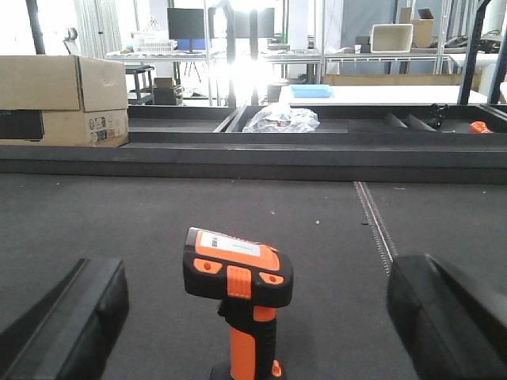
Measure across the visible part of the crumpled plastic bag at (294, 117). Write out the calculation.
Real span ≈ 27.2 cm
Edges: (253, 117), (317, 117)
Apparent span = 317 - 253 = 64 px
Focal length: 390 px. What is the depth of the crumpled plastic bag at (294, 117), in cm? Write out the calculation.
Depth = focal length × real span / apparent span = 390 × 27.2 / 64 = 165.8 cm
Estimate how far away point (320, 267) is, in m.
0.616
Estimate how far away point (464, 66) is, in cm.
184.0
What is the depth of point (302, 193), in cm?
87.5
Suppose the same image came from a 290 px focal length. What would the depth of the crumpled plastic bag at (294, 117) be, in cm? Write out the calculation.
Depth = focal length × real span / apparent span = 290 × 27.2 / 64 = 123.2 cm
